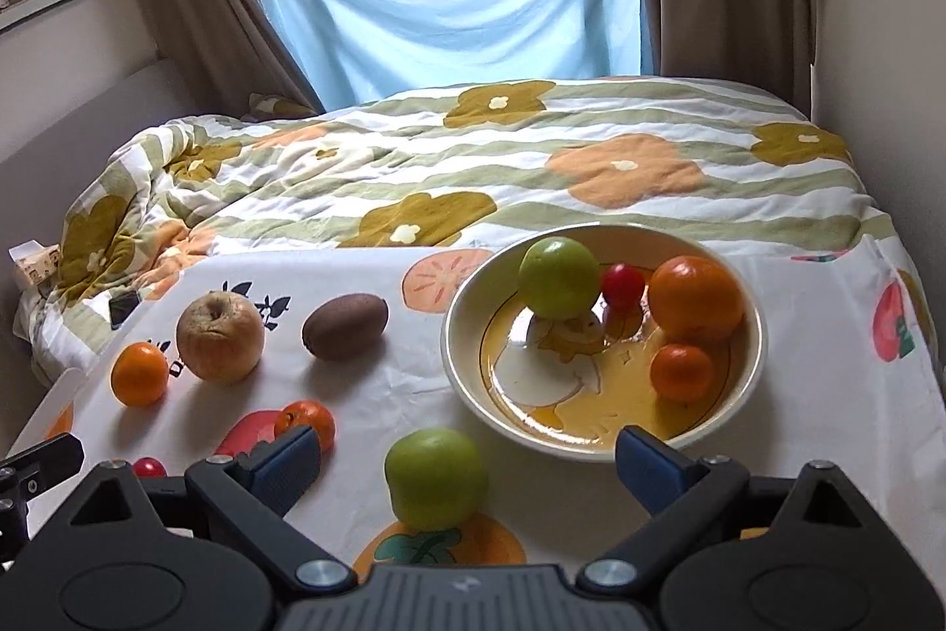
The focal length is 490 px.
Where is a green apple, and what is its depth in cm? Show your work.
Pixel: (434, 469)
Edge pixels: (390, 489), (484, 467)
Size in pixels = sqrt((484 - 390)^2 + (489 - 467)^2) = 97 px
True size ≈ 4.8 cm
Distance = focal length * true size / size in pixels = 490 * 4.8 / 97 = 24.2 cm
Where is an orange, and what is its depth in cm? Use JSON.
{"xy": [694, 298], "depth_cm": 26.6}
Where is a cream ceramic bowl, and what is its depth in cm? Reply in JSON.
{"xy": [489, 288], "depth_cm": 35.1}
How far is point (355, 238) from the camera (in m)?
0.878
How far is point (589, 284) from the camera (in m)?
0.309
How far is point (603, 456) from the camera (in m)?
0.223
